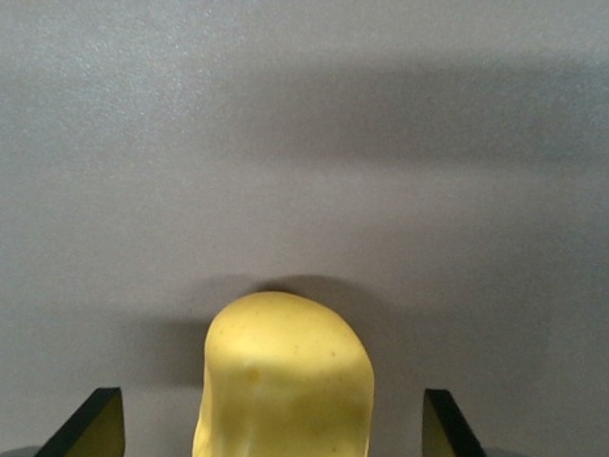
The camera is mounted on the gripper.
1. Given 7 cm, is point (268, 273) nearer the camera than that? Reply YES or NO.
NO
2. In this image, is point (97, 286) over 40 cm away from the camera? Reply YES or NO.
NO
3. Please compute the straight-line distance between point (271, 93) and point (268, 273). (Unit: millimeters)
60 mm
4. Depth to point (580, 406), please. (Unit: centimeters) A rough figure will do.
18 cm
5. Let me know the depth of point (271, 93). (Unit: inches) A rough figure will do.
6 in
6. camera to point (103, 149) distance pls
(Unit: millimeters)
168 mm
